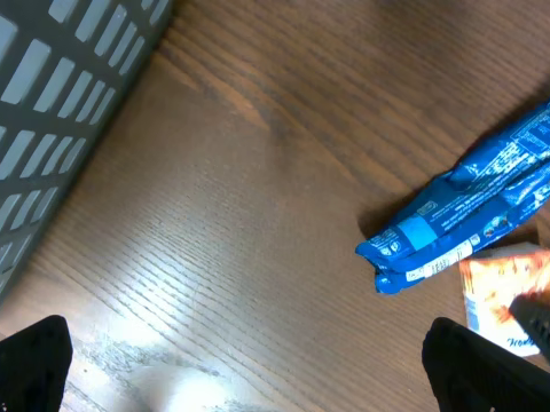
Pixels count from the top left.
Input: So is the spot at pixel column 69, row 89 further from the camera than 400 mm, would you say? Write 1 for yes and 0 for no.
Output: 0
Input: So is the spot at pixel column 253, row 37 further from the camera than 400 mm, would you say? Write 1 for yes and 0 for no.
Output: 0
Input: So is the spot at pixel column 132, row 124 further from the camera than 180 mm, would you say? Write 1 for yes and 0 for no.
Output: 1
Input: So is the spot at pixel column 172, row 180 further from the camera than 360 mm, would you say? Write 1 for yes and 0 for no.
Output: 0
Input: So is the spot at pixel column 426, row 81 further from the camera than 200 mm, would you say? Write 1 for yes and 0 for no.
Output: 1
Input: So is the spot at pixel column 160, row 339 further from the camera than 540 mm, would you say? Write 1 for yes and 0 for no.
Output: 0
